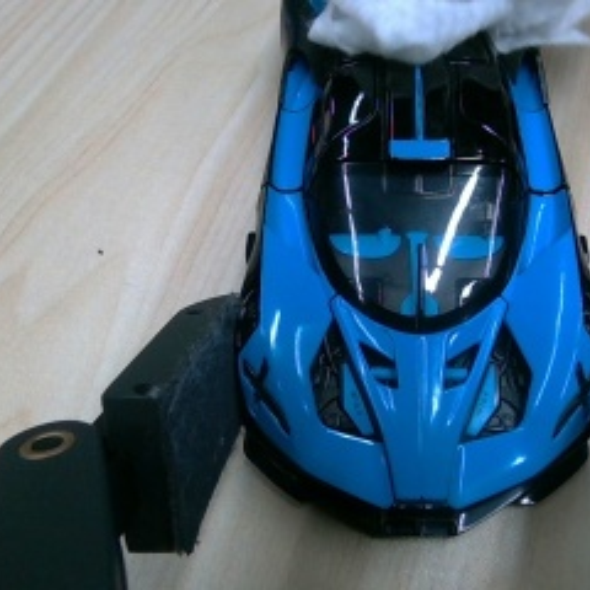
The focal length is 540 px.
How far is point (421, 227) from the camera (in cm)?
9.1
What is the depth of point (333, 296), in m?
0.087
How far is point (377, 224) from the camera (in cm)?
9.1
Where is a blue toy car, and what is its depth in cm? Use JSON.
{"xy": [421, 357], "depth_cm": 8.2}
